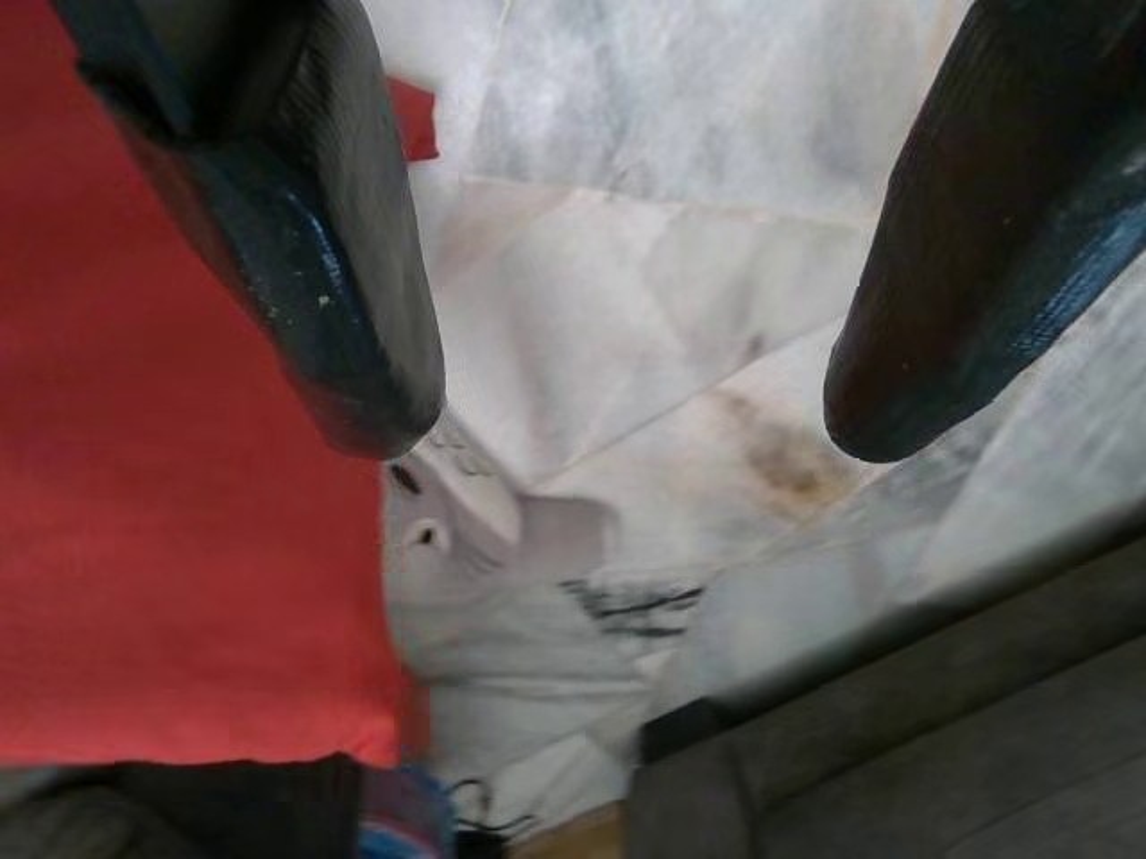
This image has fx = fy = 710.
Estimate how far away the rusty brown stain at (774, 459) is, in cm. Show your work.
Actual span: about 10.6 cm
Opposite edges: (756, 496), (792, 424)
Apparent span = sqrt((792 - 756)^2 + (496 - 424)^2) = 80 px
Depth = focal length * actual span / apparent span = 710 * 10.6 / 80 = 94.1 cm
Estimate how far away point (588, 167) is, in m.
0.690
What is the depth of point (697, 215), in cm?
72.7
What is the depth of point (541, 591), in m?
0.961
